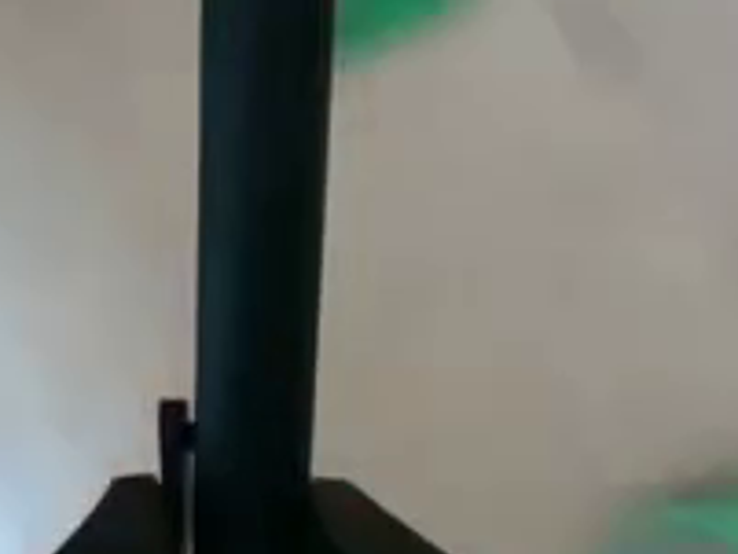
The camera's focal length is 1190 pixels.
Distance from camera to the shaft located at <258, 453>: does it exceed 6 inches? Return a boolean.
false
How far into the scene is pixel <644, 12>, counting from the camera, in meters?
0.243 meters
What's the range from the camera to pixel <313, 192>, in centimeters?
9.4 centimeters
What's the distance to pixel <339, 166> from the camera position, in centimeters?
28.8 centimeters
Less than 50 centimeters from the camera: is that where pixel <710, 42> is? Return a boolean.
true
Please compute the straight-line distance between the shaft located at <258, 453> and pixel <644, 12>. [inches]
6.7 inches
